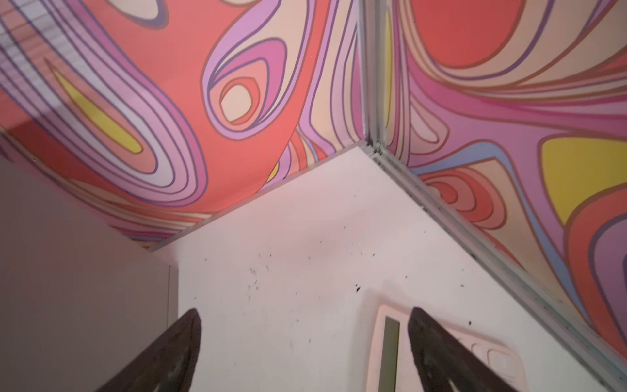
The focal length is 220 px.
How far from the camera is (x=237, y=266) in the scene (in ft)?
1.304

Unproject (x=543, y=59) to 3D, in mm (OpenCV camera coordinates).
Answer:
(219, -115, 199)

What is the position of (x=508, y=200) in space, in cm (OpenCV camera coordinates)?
(27.8, 0.6, 29.2)

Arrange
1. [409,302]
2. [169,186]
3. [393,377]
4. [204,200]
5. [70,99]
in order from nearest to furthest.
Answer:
[393,377] < [409,302] < [70,99] < [169,186] < [204,200]

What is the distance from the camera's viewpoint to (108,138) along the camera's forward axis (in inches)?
14.53

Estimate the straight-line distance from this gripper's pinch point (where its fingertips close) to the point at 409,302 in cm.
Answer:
25.9

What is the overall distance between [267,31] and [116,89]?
24.7 centimetres

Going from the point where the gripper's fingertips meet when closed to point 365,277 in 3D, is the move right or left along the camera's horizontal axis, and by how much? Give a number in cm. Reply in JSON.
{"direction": "right", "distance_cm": 9.7}

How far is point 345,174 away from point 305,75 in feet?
0.646

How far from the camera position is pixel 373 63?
16.47 inches

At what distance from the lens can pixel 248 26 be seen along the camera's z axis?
342 mm

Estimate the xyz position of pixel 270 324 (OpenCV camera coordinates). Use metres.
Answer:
(-0.044, 0.177, 0.322)

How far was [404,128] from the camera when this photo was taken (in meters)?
0.444

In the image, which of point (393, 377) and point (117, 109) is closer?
point (393, 377)

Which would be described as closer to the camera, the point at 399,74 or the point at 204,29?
the point at 204,29

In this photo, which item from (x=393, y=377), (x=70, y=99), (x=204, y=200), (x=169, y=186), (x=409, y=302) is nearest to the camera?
(x=393, y=377)

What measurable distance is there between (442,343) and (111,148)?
496 mm

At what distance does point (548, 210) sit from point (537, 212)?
0.013 m

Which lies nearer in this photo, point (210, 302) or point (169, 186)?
point (210, 302)

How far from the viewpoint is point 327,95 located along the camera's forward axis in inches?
17.80

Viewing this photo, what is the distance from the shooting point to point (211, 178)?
18.54 inches

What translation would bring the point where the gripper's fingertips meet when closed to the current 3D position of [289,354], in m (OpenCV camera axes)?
(-0.014, 0.147, 0.198)

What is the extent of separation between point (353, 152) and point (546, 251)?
33.1 cm

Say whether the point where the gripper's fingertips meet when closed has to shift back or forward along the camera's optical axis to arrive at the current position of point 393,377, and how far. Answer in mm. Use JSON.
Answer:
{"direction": "forward", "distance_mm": 132}

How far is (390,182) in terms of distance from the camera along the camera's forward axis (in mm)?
418

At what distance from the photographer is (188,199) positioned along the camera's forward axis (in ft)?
1.582

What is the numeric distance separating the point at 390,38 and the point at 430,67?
0.096m
